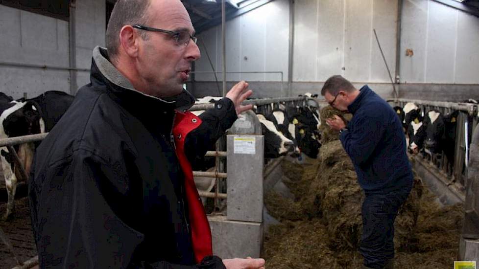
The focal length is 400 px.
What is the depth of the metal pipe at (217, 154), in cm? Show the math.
Opposite edges: (205, 153), (226, 154)
Real size ≈ 21.8 cm
Size in pixels = sqrt((226 - 205)^2 + (154 - 153)^2) = 21 px
Distance = focal length * real size / size in pixels = 400 * 21.8 / 21 = 415.2 cm
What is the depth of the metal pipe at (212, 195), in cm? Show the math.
Opposite edges: (198, 193), (227, 196)
Real size ≈ 29.6 cm
Size in pixels = sqrt((227 - 198)^2 + (196 - 193)^2) = 29 px
Distance = focal length * real size / size in pixels = 400 * 29.6 / 29 = 408.3 cm
